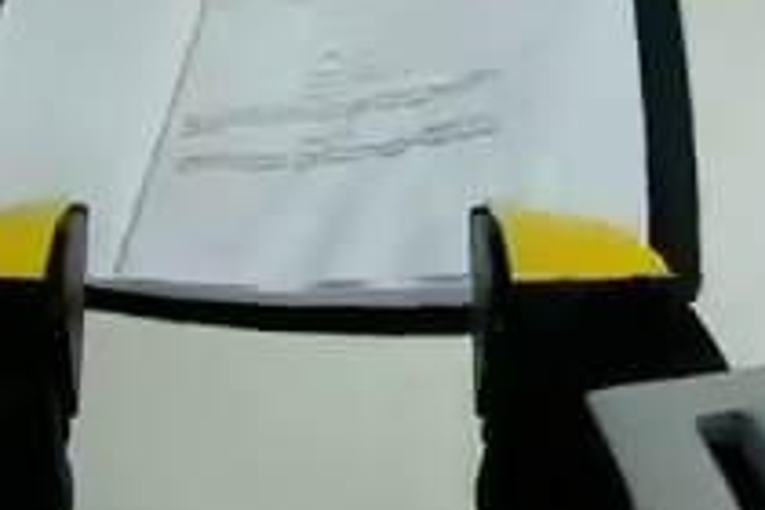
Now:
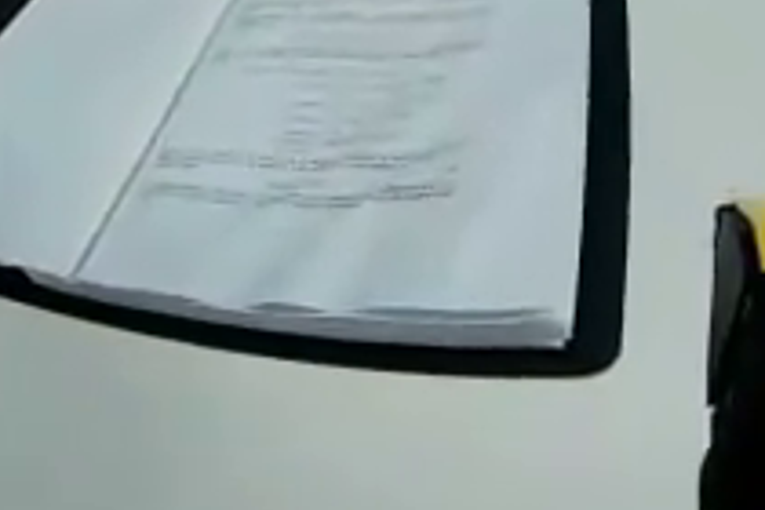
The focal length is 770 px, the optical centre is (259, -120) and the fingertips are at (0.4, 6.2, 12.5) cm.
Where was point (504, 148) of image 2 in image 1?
[548, 62]
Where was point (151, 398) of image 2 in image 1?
[220, 394]
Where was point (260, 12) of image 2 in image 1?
out of view
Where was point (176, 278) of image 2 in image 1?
[225, 263]
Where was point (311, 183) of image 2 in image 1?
[347, 133]
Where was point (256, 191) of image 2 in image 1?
[292, 150]
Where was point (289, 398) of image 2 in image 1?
[362, 377]
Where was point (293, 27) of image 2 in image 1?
out of view
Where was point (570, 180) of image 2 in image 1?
[624, 91]
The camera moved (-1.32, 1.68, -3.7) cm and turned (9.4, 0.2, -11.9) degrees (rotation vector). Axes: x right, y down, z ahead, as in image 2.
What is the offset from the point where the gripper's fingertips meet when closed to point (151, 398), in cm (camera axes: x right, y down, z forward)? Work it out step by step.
Match in image 1: (220, 394)
Lens distortion: large, but it has little effect on this depth
With the camera's turn undone = (220, 394) rotated by (-9.4, -0.2, 11.9) degrees = (78, 577)
Parallax in y = 577 - 398 = 179 px
Pixels from centre = 577 - (-120) = 697 px
Depth = (focal length * move down - pixels from centre * move ahead) / parallax = (770 * 1.68 - 697 * (-3.7)) / 179 = (1293.6 - (-2578.9)) / 179 = 3872.5 / 179 = 21.6 cm
Right of the camera: about -3.7 cm
Down from the camera: about 17.6 cm
Offset = (right, down, depth) - fingertips = (-3.7, 17.6, 21.6) - (0.4, 6.2, 12.5) = (-4.1, 11.4, 9.1) cm
Would the fingertips close on that exact spot? no
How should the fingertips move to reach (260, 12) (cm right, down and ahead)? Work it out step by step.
Match in image 1: out of view, so can't triangulate
Depth: about 39.1 cm
Right of the camera = (x - centre x) * depth / focal length = (260 - 259) * 39.1 / 770 = 0.1 cm
Down from the camera = (y - centre y) * depth / focal length = (12 - (-120)) * 39.1 / 770 = 6.7 cm
Offset = (right, down, depth) - fingertips = (0.1, 6.7, 39.1) - (0.4, 6.2, 12.5) = (-0.3, 0.5, 26.6) cm
Would the fingertips close on that exact spot? no
